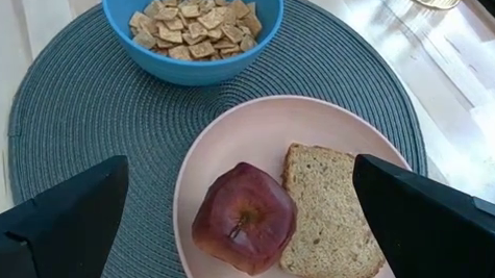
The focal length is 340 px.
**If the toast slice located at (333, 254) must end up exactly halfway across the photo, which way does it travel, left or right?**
left

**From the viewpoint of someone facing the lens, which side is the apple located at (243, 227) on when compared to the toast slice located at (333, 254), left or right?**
right

